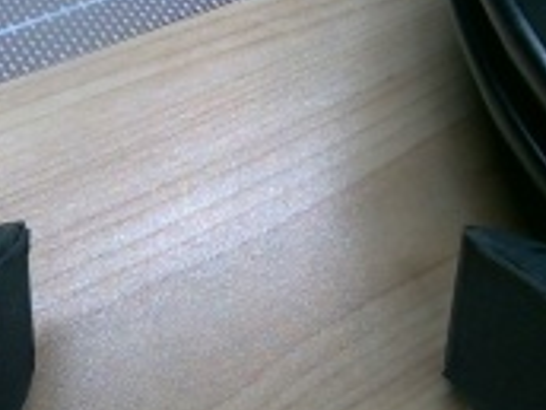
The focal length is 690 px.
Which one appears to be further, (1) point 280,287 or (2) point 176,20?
(2) point 176,20

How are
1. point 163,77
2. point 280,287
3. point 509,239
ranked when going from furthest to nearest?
point 163,77, point 280,287, point 509,239

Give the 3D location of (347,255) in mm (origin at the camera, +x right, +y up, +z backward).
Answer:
(12, -9, -121)

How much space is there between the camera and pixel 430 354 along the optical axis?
11.4 cm

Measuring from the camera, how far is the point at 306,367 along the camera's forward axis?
0.357 ft

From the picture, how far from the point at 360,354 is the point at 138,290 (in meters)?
0.04

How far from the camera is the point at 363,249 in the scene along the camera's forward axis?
4.82 inches

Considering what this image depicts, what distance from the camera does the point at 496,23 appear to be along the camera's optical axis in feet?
0.34

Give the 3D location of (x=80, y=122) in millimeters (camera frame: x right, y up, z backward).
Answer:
(-36, 15, -127)

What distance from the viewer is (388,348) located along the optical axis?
0.372ft

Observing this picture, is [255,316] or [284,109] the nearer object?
[255,316]

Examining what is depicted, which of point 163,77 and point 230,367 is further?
point 163,77

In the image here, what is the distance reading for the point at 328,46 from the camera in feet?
0.49

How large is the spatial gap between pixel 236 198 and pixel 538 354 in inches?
2.31

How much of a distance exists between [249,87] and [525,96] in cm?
5.3

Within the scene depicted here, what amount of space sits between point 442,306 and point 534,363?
0.125ft

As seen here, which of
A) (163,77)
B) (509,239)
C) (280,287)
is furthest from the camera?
(163,77)

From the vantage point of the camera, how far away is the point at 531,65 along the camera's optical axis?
9.8cm

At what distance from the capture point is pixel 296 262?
119 millimetres

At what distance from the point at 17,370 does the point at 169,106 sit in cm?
6.2

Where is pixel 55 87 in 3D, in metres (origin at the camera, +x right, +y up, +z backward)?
(-0.042, 0.023, -0.130)

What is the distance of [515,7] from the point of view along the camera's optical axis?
0.335 ft
